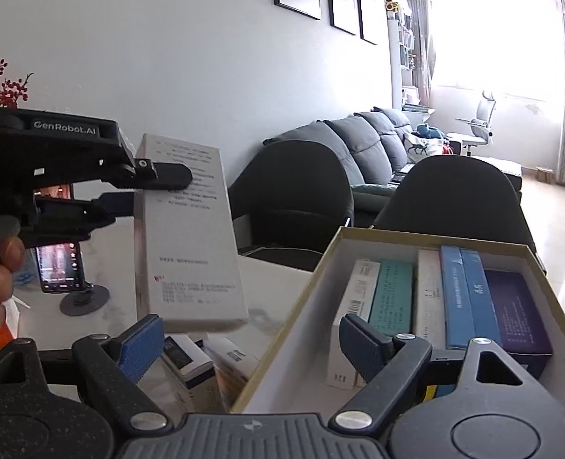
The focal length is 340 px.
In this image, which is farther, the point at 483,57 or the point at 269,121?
the point at 483,57

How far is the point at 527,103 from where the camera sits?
10.941 ft

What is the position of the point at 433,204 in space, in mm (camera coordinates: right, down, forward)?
(442, -75, 957)

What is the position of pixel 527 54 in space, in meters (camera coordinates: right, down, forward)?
(3.056, -2.129, 3.102)

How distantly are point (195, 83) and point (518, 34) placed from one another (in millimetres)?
4242

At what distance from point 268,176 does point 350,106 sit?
4.828 ft

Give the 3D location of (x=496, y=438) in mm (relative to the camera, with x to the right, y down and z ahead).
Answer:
(41, 38, 48)

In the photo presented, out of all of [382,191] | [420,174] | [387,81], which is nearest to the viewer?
[420,174]

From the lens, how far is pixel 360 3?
7.682ft

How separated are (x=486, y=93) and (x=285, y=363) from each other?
14.394ft

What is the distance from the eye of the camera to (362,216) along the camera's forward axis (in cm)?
122.8

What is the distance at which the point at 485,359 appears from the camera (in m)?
0.078

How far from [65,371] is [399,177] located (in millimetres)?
2400

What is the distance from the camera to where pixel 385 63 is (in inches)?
122.94

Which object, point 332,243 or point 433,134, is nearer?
point 332,243

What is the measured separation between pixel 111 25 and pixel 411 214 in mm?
1000

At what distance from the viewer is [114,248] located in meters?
0.652

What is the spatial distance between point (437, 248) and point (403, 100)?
379.3 cm

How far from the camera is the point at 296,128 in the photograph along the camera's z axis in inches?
63.90

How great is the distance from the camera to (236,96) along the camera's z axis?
4.185 feet

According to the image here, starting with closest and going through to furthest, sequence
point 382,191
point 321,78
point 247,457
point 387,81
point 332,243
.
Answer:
1. point 247,457
2. point 332,243
3. point 382,191
4. point 321,78
5. point 387,81

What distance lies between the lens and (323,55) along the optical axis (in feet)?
6.266

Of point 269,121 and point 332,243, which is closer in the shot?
point 332,243
